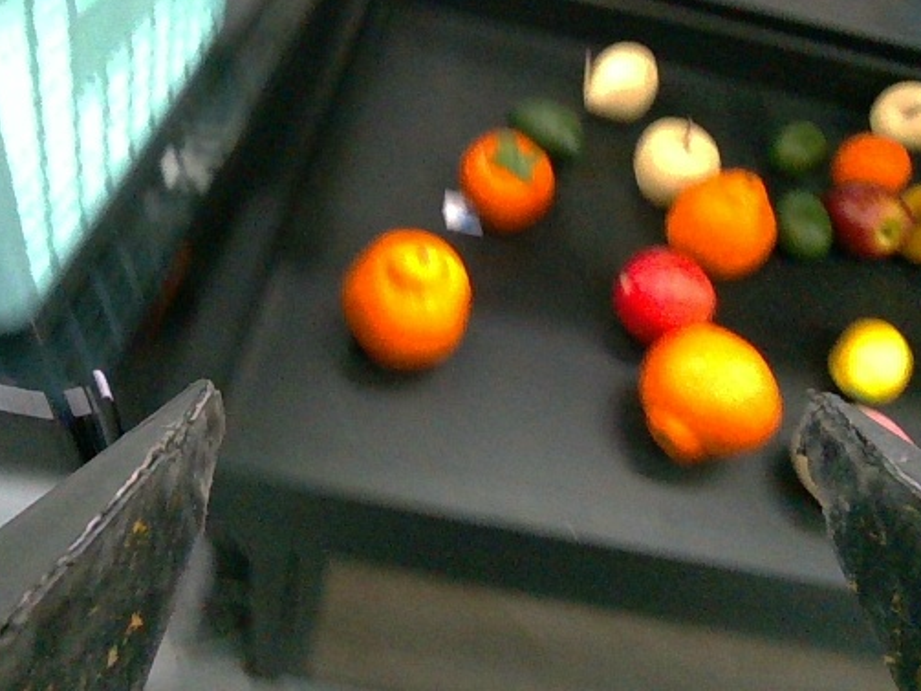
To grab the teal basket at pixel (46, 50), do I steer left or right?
Left
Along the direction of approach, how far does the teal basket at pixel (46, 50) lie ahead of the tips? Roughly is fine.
21 centimetres
